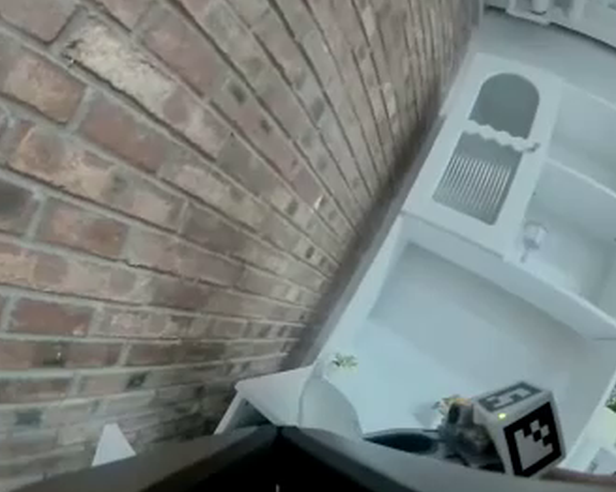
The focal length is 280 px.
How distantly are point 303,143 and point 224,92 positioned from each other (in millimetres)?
209

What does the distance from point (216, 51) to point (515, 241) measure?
87.8 cm

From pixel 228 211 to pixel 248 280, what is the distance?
17.9 centimetres

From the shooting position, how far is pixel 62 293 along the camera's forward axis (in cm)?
26.3

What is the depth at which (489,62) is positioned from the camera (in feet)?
2.687

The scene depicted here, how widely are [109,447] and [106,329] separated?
0.169 m

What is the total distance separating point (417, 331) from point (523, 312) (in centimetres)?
36.1

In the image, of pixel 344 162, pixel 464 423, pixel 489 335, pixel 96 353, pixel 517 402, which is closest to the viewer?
pixel 517 402

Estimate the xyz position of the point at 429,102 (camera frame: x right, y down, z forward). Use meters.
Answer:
(0.469, -0.559, 1.040)

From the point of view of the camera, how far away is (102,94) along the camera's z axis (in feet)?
0.768

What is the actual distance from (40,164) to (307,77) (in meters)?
0.423

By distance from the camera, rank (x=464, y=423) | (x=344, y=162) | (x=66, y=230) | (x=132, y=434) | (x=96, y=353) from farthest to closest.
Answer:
(x=344, y=162) → (x=132, y=434) → (x=96, y=353) → (x=66, y=230) → (x=464, y=423)

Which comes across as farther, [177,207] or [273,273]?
[273,273]

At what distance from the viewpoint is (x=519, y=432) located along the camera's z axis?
166mm

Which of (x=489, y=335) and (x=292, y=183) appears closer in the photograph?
(x=292, y=183)

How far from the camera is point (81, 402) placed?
31.8 centimetres

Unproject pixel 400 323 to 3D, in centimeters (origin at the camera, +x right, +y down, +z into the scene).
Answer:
(33.4, 26.8, 96.7)

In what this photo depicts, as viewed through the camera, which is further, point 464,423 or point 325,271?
point 325,271

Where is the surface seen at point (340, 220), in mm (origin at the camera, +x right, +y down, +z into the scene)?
(94, -73, 818)

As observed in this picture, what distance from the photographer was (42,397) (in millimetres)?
259

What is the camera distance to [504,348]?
2.664 feet

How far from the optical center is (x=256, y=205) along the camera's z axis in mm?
504

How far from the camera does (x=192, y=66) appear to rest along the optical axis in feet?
0.996
